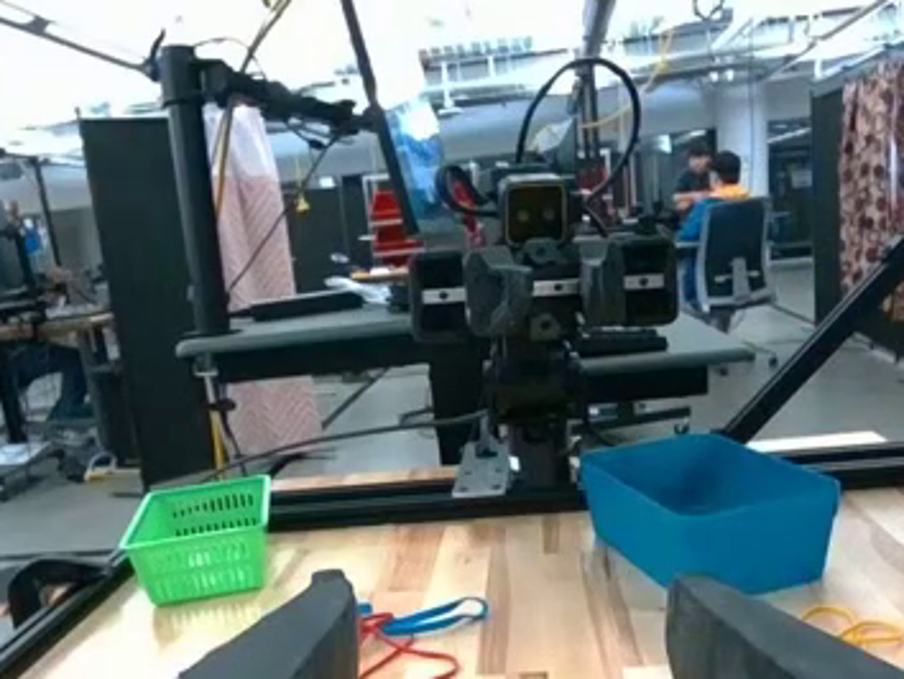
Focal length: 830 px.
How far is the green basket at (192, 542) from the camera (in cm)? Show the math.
True span ≈ 10.3 cm
Edges: (127, 552), (263, 532)
Span in the image = √((263 - 127)² + (552 - 532)²) = 137 px
Depth = focal length · true span / span in the image = 830 · 10.3 / 137 = 62.4 cm
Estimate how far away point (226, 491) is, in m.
0.77
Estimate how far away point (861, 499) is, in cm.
69.8
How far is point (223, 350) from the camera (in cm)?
115.5
